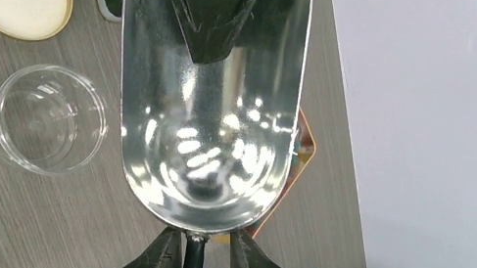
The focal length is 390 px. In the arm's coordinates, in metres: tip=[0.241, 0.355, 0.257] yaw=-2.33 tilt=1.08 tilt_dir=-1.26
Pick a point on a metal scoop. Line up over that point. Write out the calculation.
Metal scoop: at (208, 129)
Spot straight below the gripper: (24, 209)
Offset right in the picture ≈ -0.012 m (as if seen from straight overhead; perspective puts the point's pixel right of the landing spot)
Offset up in the picture ≈ 0.039 m
Picture right, in the arm's axes = (cos(yaw), sin(yaw)) = (cos(-2.33), sin(-2.33)) = (-0.688, -0.725)
Picture up, in the arm's axes = (-sin(yaw), cos(yaw)) = (0.725, -0.688)
Move = offset right × picture right + offset up × picture up = -0.012 × (-0.688, -0.725) + 0.039 × (0.725, -0.688) = (0.037, -0.018) m
Target = tip + move = (0.241, 0.355) + (0.037, -0.018) = (0.278, 0.337) m
Length of the move = √(0.037² + (-0.018)²) = 0.041 m
Lined up to begin with (within 0.02 m)? 0.041 ≥ 0.02, so no
